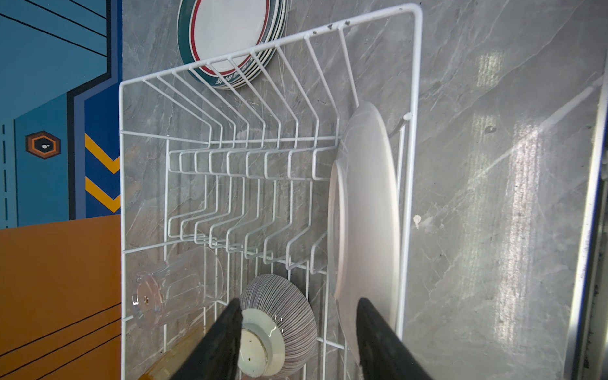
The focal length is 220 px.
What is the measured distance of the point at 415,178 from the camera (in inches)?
9.31

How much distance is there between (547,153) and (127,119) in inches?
25.72

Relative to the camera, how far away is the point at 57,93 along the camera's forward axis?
39.6cm

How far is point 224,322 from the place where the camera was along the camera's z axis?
76 millimetres

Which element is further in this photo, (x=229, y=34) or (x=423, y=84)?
(x=229, y=34)

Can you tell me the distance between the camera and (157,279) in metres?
0.264

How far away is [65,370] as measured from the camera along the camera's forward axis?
438mm

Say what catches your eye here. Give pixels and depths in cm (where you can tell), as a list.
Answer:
- clear tumbler [171, 289]
- upright white plate [366, 215]: 10.9 cm
- dish rack [415, 63]: 13.0 cm
- striped bowl [282, 320]: 24.0 cm

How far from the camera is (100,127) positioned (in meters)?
0.457

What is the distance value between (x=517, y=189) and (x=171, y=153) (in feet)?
1.588

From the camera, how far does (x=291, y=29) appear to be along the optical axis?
28.5cm

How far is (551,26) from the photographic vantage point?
0.617ft

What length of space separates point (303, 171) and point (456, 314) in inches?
8.68

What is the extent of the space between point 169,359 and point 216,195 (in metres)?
0.217

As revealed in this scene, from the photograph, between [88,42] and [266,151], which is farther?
[88,42]

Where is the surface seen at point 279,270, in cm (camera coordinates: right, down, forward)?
(-3.6, 10.6, 31.1)

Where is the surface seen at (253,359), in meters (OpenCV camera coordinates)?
(-0.054, 0.167, 0.233)

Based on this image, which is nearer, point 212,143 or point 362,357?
point 362,357
